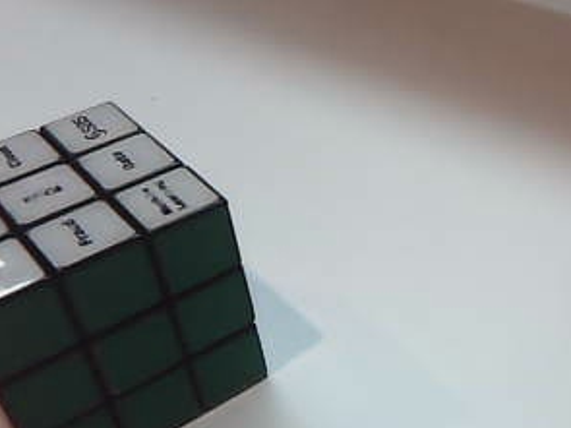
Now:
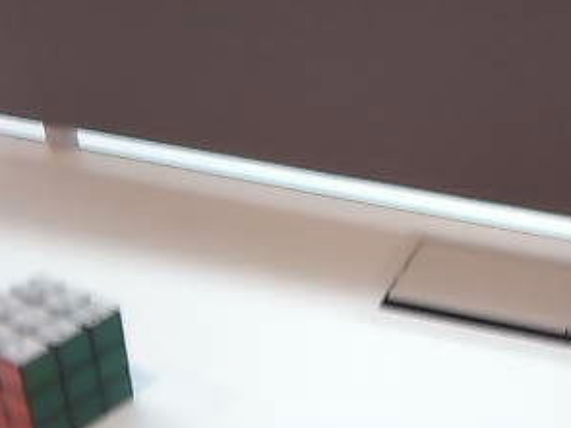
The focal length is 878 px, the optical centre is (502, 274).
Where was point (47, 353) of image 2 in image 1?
[38, 283]
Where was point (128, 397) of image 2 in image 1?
[258, 377]
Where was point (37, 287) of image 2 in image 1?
[88, 127]
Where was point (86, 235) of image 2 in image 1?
[282, 38]
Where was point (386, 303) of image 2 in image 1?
out of view
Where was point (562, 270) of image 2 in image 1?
out of view
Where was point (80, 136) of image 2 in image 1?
out of view
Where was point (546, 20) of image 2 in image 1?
out of view
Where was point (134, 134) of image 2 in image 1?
out of view
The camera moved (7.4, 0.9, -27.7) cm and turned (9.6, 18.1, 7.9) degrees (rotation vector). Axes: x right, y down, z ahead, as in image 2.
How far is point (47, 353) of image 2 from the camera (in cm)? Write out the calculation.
In image 1: (38, 283)
Lens distortion: small
Without the rotation = (38, 283) rotated by (-9.6, -18.1, -7.9) degrees = (-406, 563)
Parallax in x = -406 − 47 = -453 px
Pixels from centre = -406 − 502 = -908 px
Depth = (focal length × move right − pixels from centre × move ahead) / parallax = (878 × 7.4 − (-908) × (-27.7)) / (-453) = (6497.2 − 25151.6) / (-453) = -18654.4 / (-453) = 41.2 cm
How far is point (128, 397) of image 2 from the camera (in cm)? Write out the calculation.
In image 1: (258, 377)
Lens distortion: small
Without the rotation = (258, 377) rotated by (-9.6, -18.1, -7.9) degrees = (-68, 622)
Parallax in y = 622 − 397 = 225 px
Pixels from centre = 622 − 274 = 348 px
Depth = (focal length × move down − pixels from centre × move ahead) / parallax = (878 × 0.9 − 348 × (-27.7)) / 225 = (790.2 − (-9639.6)) / 225 = 10429.8 / 225 = 46.4 cm
